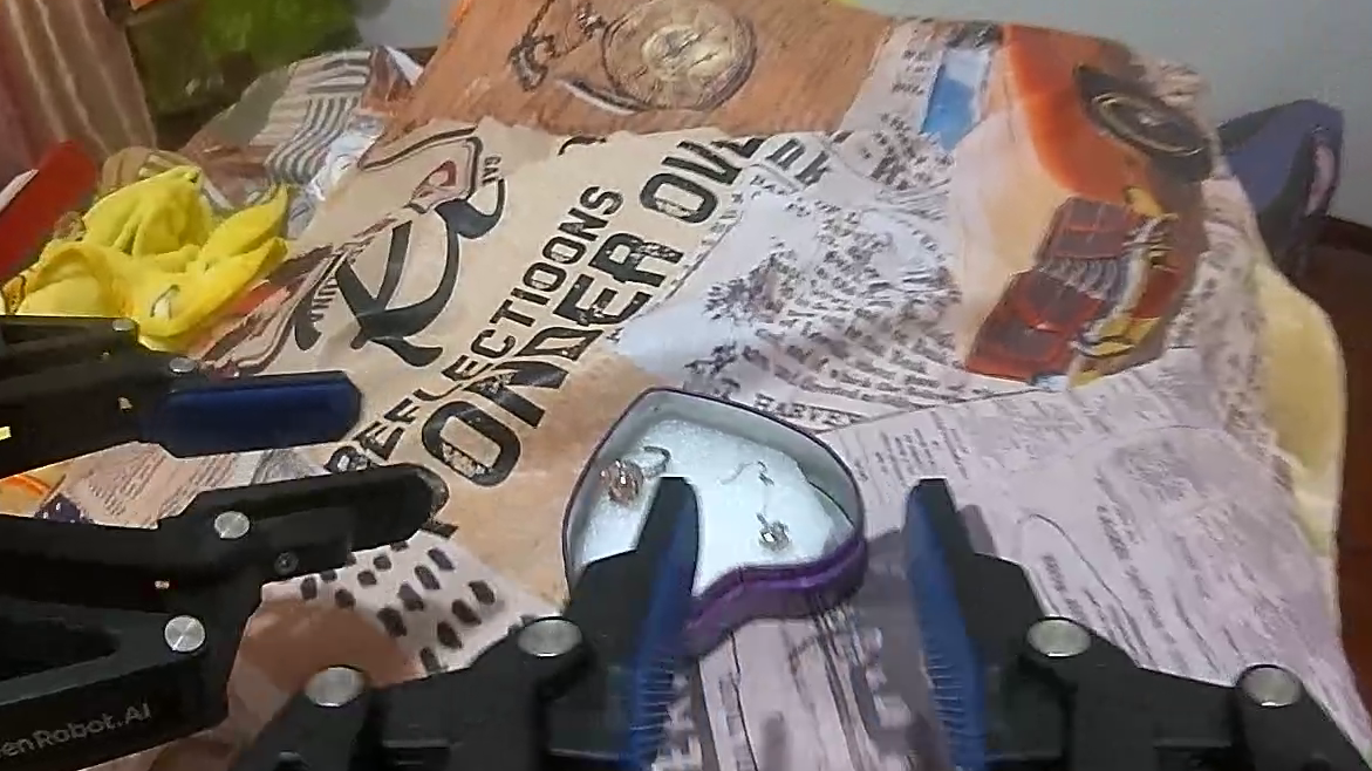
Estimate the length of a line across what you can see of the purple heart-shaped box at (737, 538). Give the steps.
Actual span ≈ 10.1 cm
Edges: (593, 452), (841, 601)
Span in the image = √((841 − 593)² + (601 − 452)²) = 289 px
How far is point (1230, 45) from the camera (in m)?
1.192
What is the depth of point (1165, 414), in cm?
30.6
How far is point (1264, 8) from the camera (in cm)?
111.8
